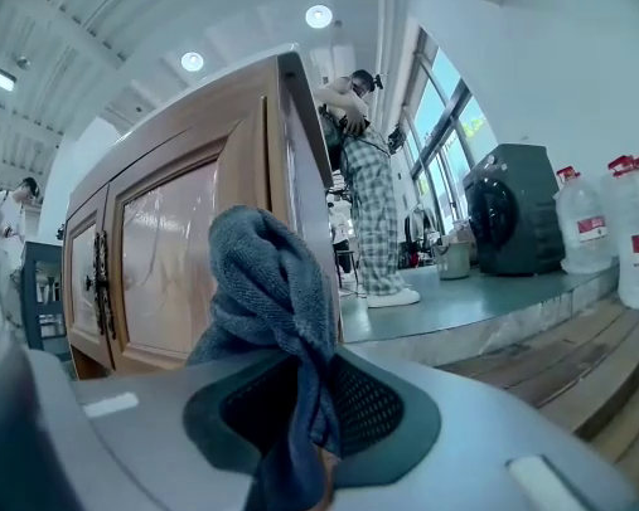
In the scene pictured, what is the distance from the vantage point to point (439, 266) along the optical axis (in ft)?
5.11

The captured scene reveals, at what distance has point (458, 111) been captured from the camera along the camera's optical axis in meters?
2.33

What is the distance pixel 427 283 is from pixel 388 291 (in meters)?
0.74

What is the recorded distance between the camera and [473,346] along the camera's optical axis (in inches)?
16.58

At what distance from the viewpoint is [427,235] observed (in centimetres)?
393.2

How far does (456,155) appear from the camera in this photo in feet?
9.18

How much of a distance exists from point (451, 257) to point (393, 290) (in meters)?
0.92

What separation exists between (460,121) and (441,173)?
1.18 metres

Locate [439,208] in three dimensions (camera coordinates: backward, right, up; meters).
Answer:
(-3.869, 2.731, 1.078)

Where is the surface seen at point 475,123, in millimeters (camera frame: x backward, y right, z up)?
(-2085, 2411, 2032)

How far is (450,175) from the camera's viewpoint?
10.373 ft

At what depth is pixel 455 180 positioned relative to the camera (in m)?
3.04

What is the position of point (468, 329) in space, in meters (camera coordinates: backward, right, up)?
(-0.449, 0.429, -0.213)

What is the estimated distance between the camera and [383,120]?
496.5cm

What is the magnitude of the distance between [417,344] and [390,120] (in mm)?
6400

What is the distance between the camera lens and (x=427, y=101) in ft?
10.12

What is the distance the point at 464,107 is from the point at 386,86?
258.7 cm
